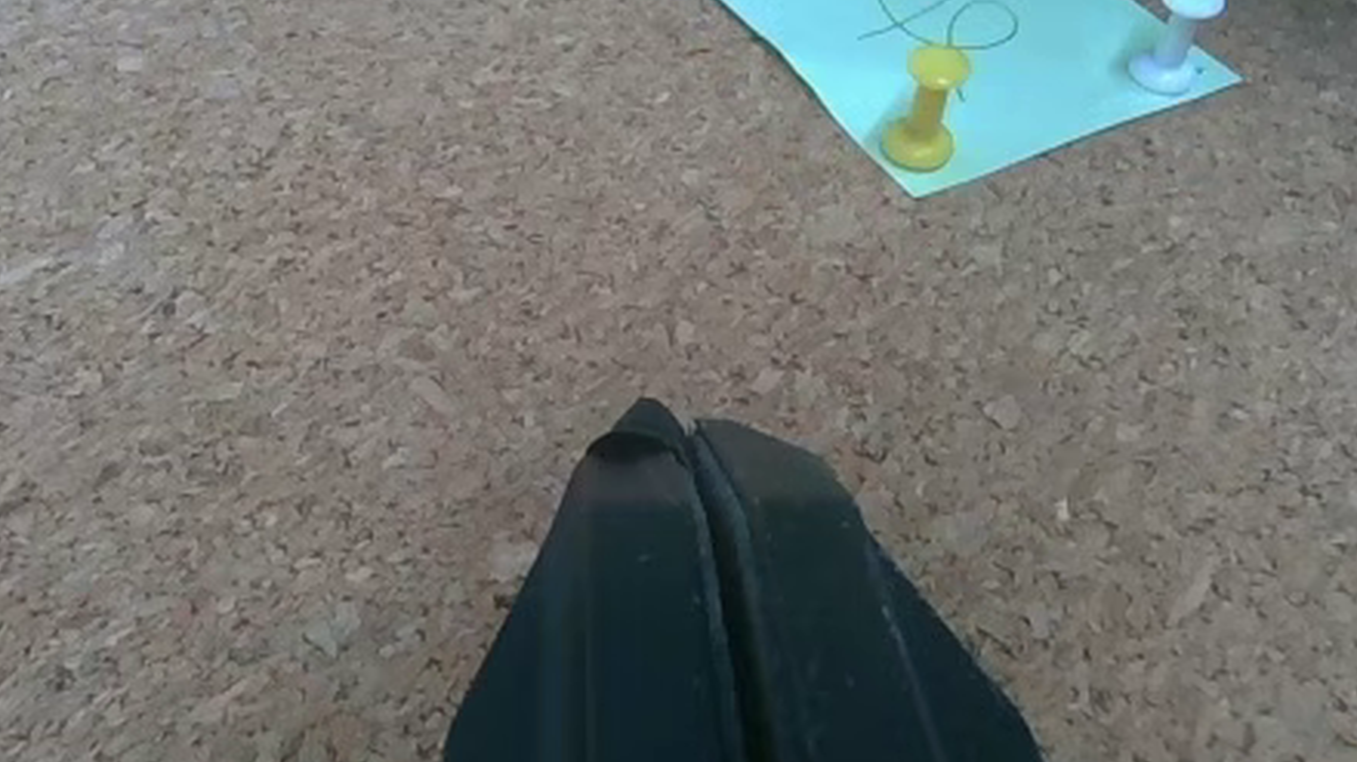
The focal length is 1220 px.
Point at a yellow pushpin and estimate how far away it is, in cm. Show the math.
Pixel: (917, 143)
Edges: (913, 167), (938, 46)
Size in pixels = sqrt((938 - 913)^2 + (167 - 46)^2) = 124 px
True size ≈ 1.3 cm
Depth = focal length * true size / size in pixels = 1220 * 1.3 / 124 = 12.8 cm
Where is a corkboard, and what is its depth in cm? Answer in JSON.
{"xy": [177, 152], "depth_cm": 13.4}
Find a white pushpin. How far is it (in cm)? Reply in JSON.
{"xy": [1164, 69], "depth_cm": 14.7}
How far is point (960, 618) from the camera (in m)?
0.099
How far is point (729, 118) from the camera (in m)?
0.141
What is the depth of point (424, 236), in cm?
12.6
